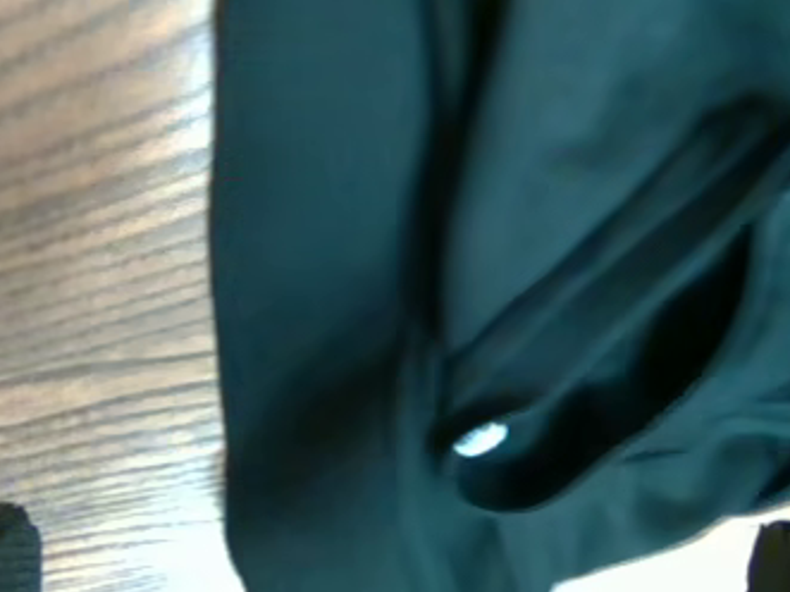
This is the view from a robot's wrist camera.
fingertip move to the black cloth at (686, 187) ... right: 0.072 metres / up: 0.007 metres / forward: 0.113 metres
